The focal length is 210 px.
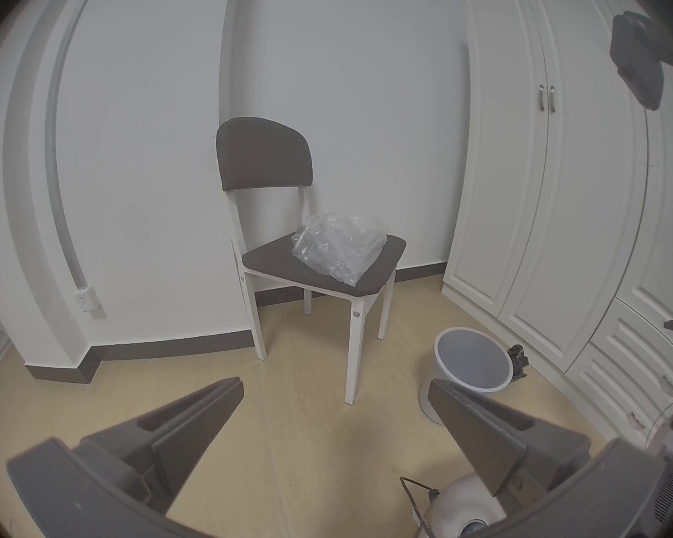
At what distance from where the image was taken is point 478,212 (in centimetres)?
85.6

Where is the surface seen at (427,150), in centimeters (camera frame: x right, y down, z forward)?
(49.1, -64.7, 97.9)

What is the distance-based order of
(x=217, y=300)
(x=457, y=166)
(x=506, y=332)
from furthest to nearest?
(x=457, y=166), (x=506, y=332), (x=217, y=300)

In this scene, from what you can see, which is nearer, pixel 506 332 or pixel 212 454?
pixel 212 454

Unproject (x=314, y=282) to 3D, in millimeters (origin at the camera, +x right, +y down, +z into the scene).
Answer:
(-44, 28, 418)

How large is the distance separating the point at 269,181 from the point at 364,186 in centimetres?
54.0

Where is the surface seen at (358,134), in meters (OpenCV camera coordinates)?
(0.102, -0.616, 0.846)

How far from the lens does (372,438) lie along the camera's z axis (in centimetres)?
46.3

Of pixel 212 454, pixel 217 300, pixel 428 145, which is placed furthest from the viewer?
pixel 428 145

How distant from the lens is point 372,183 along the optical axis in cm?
96.7

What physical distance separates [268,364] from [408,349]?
1.835 ft

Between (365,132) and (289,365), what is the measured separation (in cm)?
104.7

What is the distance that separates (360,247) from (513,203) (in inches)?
30.28

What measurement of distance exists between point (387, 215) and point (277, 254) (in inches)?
29.51

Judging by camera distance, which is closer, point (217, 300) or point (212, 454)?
point (212, 454)

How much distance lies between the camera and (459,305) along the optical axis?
1.050 metres

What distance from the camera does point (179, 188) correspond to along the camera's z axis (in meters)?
0.482

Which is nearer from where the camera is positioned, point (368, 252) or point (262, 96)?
point (368, 252)

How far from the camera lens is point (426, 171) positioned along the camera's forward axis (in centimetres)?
103.1

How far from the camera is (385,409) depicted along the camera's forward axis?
54.8 centimetres

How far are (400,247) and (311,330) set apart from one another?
53.4cm

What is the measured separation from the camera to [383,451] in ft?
1.399

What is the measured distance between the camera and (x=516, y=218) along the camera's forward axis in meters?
0.674
